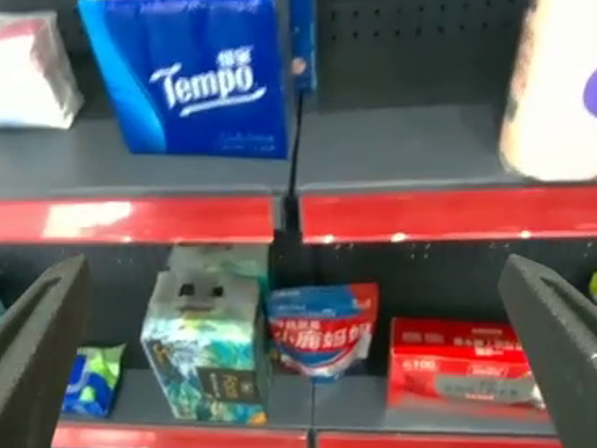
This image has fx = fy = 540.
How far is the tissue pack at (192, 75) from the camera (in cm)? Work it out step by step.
Physical size ≈ 16.1 cm
Edges: (102, 75), (287, 75)
Apparent size = 287 - 102 = 185 px
Distance from the camera = focal length · physical size / apparent size = 540 · 16.1 / 185 = 47.0 cm
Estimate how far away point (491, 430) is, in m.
0.707
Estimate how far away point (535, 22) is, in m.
0.368
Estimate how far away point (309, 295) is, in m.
0.695
